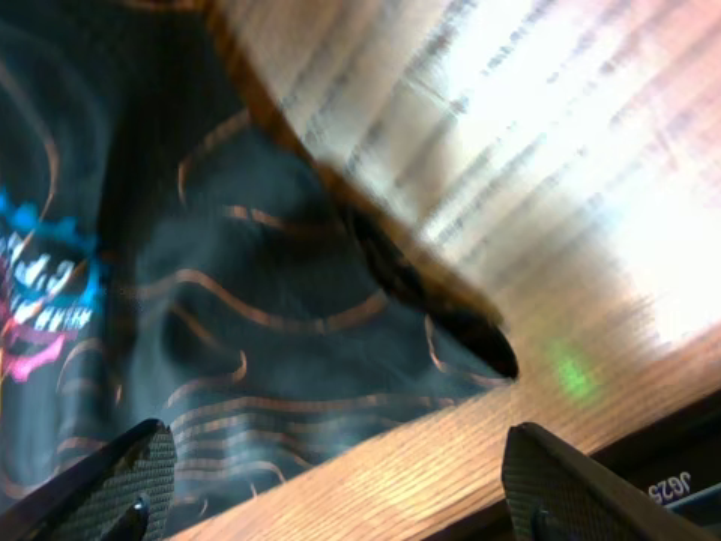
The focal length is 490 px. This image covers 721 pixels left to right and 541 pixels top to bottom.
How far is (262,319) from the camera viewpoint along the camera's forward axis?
112 mm

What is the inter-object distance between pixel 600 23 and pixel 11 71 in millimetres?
97

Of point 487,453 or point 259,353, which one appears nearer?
point 259,353

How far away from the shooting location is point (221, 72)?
0.080 metres

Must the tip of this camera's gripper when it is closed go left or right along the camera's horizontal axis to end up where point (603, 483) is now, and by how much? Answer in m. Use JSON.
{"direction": "right", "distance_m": 0.038}

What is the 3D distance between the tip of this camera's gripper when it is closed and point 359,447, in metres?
0.090

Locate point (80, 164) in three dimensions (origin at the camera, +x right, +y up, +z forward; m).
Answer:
(-0.050, 0.019, 0.085)

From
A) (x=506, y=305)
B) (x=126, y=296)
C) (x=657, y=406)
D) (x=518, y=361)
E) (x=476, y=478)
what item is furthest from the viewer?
(x=476, y=478)

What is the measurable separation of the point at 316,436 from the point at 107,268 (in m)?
0.079

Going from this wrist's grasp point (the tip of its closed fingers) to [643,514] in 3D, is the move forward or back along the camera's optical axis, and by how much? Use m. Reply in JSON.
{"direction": "back", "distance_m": 0.034}

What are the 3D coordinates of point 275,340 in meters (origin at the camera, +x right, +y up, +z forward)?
(-0.020, -0.017, 0.116)

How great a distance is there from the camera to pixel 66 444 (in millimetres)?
127

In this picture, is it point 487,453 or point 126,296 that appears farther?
point 487,453

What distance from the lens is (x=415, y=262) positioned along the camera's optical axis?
0.118 m

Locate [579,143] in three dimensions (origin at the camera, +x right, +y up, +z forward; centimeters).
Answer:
(4.5, 2.6, 10.2)

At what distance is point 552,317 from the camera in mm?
142

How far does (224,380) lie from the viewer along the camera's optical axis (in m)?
0.123

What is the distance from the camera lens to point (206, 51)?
0.078m

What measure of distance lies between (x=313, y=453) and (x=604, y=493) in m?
0.106

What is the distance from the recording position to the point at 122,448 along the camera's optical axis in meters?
0.076

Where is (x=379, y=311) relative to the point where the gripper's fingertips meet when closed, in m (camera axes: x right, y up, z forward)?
(0.009, 0.025, 0.021)

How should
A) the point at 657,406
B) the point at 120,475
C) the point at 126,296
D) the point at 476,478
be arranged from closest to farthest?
the point at 120,475, the point at 126,296, the point at 657,406, the point at 476,478

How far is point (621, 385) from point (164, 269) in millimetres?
157

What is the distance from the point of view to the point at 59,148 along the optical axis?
0.082 metres

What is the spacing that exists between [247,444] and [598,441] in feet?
0.465

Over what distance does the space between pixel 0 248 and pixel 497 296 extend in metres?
0.115
